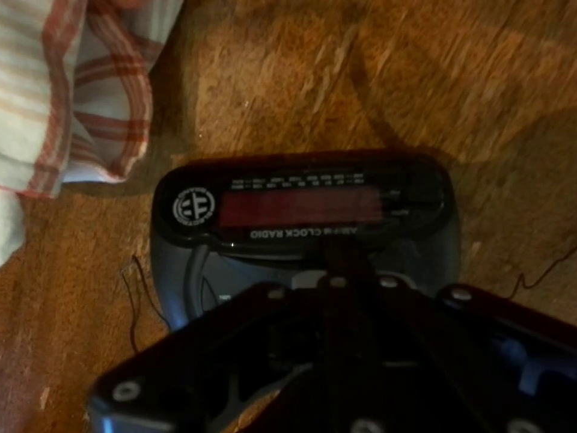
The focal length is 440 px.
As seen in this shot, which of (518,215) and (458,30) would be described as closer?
(458,30)

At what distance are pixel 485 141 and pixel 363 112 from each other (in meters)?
0.06

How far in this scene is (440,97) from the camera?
20.1 centimetres

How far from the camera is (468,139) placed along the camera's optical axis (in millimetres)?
208

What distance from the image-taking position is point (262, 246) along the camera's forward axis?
179 mm

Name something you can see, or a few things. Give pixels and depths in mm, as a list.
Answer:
- clock (300, 208): 186 mm

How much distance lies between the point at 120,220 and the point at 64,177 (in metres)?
0.07

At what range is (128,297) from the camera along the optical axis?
24.2 cm

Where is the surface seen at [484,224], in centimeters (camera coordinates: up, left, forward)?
(-0.4, -9.5, 22.4)

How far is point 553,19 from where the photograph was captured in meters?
0.19

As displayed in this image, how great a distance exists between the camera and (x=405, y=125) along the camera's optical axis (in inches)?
8.09

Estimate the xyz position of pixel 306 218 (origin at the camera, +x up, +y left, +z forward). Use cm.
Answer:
(-0.1, -0.7, 18.4)

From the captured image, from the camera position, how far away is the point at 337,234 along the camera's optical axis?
0.17 meters

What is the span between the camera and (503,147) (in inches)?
8.24

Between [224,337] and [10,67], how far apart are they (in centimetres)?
9.7

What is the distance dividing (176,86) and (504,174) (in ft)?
0.52

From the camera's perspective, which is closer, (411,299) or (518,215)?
(411,299)
